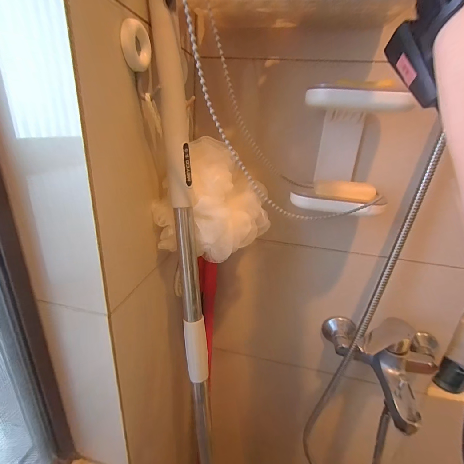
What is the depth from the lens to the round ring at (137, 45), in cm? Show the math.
Opposite edges: (130, 17), (141, 72)
Real size parallel to the image plane ≈ 5.5 cm
Apparent size = √((141 - 130)² + (72 - 17)²) = 56 px
Focal length ≈ 260 px
Distance = focal length · real size / apparent size = 260 · 5.5 / 56 = 25.5 cm
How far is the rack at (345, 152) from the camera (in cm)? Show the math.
Opposite edges: (305, 104), (417, 104)
Real size parallel to the image plane ≈ 15.6 cm
Apparent size = 417 - 305 = 112 px
Distance = focal length · real size / apparent size = 260 · 15.6 / 112 = 36.2 cm
